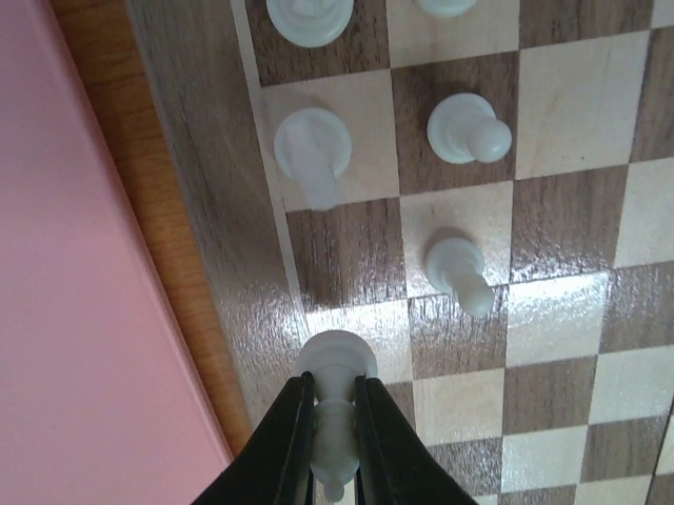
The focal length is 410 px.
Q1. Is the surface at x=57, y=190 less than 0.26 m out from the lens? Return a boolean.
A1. True

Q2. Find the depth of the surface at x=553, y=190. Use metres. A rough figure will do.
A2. 0.11

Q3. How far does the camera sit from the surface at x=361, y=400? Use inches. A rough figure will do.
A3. 3

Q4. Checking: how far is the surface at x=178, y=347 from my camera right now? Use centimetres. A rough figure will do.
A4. 13

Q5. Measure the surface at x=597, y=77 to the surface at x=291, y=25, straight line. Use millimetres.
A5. 72

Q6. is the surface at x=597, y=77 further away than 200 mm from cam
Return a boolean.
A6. False

